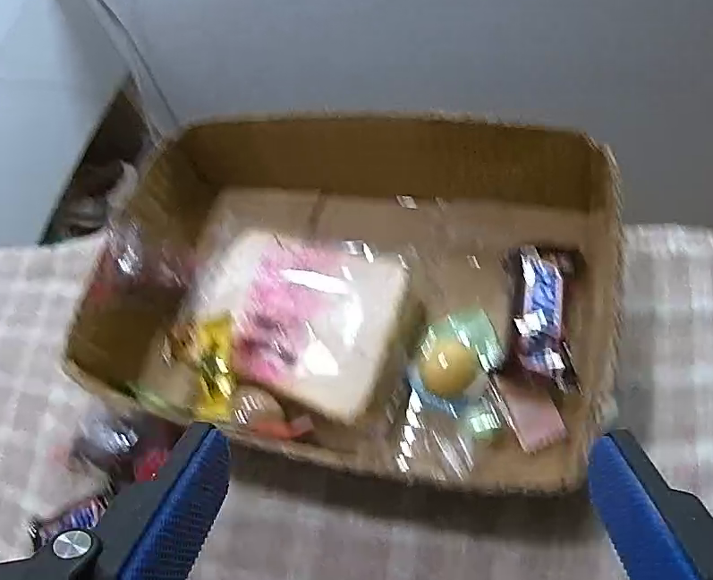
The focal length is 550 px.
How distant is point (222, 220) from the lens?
1.147ft

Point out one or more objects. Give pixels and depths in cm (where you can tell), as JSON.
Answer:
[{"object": "flat clear-wrapped pink-and-cream packet", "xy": [311, 321]}, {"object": "shallow open brown cardboard box", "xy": [402, 151], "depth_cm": 28.9}, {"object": "dark-purple wrapped bar", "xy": [539, 304], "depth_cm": 24.0}, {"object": "round yellow-green sweet", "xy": [447, 362], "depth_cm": 24.3}]

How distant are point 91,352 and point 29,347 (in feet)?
0.418

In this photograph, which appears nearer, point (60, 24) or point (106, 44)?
point (60, 24)

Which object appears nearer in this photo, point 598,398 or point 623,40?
point 598,398

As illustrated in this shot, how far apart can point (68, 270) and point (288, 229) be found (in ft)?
0.609

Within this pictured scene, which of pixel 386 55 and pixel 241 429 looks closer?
pixel 241 429

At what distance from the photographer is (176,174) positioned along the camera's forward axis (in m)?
0.329

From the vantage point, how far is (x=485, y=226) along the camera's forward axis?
29.2cm

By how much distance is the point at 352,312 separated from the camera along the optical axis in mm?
253

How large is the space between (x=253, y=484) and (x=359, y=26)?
1.903 ft

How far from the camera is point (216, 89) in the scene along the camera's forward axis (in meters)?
0.783

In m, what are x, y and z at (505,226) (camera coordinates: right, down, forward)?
(0.079, -0.035, 0.288)

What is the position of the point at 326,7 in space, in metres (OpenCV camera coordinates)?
(-0.043, -0.353, 0.629)

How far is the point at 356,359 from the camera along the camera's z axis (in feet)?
0.800

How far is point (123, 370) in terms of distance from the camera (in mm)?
297

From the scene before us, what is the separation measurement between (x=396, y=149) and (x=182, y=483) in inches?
9.12

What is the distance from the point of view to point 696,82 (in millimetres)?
602
